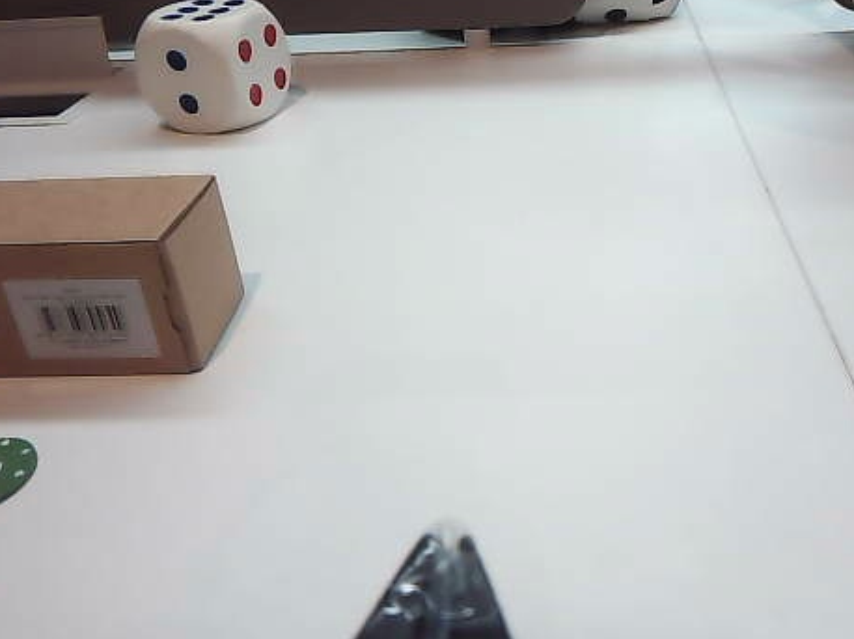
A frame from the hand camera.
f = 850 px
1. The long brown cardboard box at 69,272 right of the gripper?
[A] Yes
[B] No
B
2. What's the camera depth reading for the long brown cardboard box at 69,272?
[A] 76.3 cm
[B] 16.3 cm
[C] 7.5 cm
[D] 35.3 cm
D
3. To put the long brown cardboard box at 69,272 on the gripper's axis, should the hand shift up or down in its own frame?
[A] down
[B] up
A
